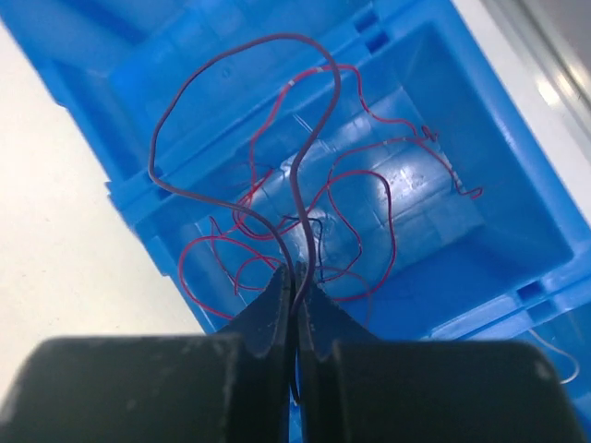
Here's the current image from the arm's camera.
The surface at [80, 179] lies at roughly 33.1 centimeters from the camera.
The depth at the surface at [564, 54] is 26.6 centimeters.
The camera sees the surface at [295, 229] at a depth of 29.7 centimeters.
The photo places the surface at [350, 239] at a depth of 29.1 centimeters.
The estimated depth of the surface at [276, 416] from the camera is 6.2 centimeters.
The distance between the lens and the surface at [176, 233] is 28.1 centimeters.
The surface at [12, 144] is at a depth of 33.9 centimeters.
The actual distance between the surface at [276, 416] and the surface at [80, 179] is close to 34.1 centimeters.
